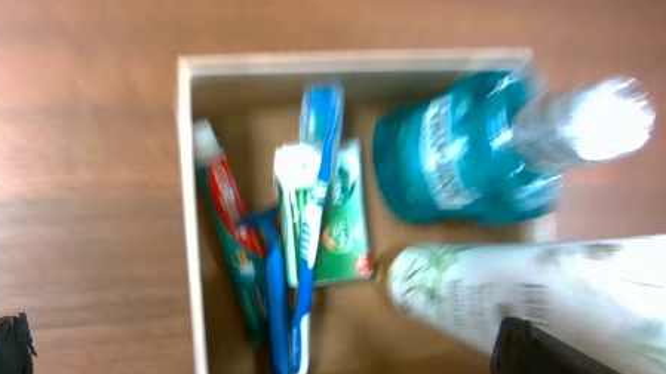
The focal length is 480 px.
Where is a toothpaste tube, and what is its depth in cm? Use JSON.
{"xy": [242, 248], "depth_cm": 30.8}
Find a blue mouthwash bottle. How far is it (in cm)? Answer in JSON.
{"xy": [476, 152], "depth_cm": 23.4}
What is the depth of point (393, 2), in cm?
36.7
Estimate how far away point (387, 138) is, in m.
0.319
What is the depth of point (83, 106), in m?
0.316
